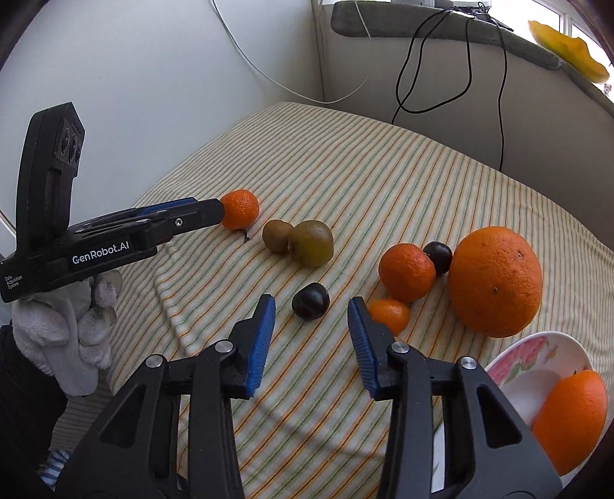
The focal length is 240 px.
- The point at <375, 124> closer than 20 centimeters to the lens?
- nope
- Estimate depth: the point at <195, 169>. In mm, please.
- about 295 millimeters
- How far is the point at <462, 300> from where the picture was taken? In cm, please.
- about 11.6 centimeters
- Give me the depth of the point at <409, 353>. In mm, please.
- about 70 millimeters
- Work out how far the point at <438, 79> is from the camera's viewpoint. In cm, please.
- about 27.8 centimeters
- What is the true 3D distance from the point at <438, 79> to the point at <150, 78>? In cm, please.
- about 43.6 centimeters
